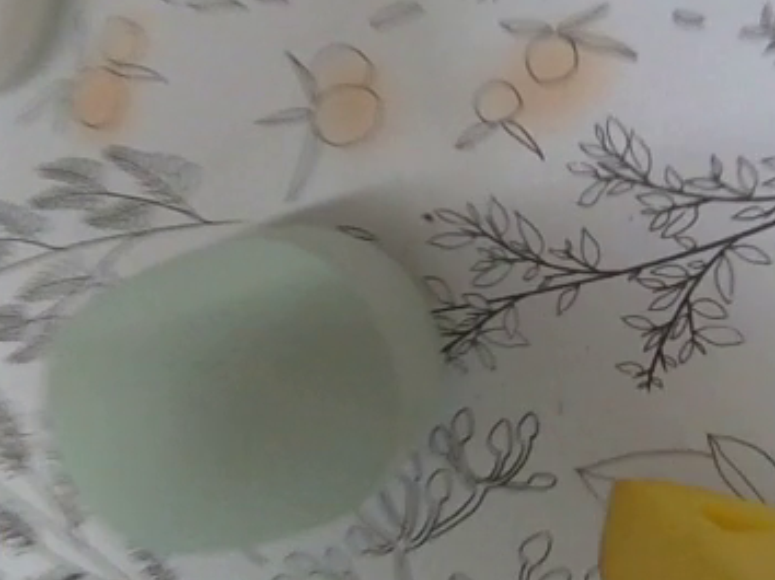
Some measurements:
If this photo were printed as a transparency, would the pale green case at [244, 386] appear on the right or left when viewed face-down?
Right.
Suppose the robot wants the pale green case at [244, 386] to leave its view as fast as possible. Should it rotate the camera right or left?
Right.
